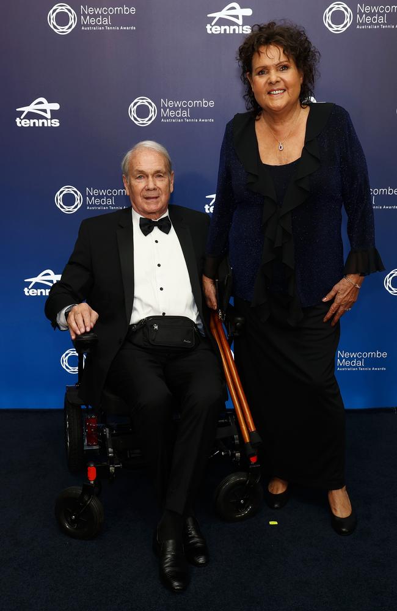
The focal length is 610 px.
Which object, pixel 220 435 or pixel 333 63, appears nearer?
pixel 220 435

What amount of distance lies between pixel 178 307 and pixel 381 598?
4.57 feet

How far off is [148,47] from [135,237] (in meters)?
1.31

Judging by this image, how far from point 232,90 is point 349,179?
148 centimetres

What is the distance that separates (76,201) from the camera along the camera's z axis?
3.68 meters

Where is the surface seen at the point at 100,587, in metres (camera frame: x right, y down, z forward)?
(-0.35, 1.01, 2.20)

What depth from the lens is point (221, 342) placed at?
8.91 feet

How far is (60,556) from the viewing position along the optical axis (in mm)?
2389

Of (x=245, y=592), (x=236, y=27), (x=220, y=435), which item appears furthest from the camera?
(x=236, y=27)

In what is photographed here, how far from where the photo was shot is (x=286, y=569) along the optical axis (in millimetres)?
2301

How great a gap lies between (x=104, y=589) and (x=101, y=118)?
2.52 m

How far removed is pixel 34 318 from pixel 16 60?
1521 millimetres

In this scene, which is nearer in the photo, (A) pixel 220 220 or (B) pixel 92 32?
(A) pixel 220 220

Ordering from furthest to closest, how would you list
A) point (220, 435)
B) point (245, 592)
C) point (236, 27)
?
point (236, 27), point (220, 435), point (245, 592)

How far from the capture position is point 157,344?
104 inches

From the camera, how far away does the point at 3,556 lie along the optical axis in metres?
2.39

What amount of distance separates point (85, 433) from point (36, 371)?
97 centimetres

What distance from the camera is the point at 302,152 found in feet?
7.63

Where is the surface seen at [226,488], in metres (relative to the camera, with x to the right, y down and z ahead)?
(0.12, 0.75, 2.51)

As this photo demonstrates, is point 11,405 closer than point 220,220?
No

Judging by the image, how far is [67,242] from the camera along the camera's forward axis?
3732 millimetres

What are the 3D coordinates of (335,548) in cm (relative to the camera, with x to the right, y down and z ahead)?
(54, 96, 243)

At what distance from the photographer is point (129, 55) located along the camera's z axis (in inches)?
137
